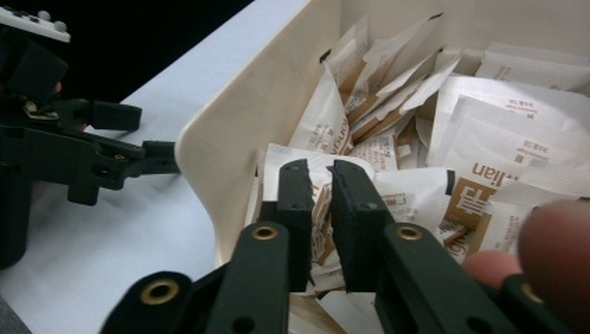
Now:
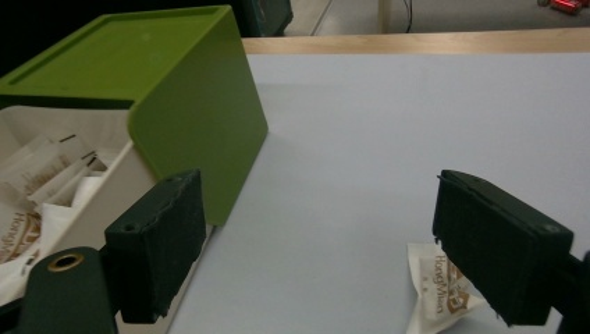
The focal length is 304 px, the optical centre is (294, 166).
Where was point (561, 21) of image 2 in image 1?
out of view
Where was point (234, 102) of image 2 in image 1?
out of view
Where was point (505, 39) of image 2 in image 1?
out of view
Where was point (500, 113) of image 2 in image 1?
out of view
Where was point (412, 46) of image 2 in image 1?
out of view
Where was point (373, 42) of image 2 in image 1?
out of view
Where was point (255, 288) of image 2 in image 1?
out of view
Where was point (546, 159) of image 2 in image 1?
out of view
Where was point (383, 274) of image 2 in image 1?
out of view
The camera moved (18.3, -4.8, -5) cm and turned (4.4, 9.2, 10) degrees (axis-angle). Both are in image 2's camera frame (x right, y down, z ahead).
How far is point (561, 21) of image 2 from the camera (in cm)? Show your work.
Same point in image 1: out of view, so can't triangulate
Estimated depth ~ 153.4 cm
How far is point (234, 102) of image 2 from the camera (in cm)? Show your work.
Same point in image 1: out of view, so can't triangulate
Estimated depth ~ 24.7 cm
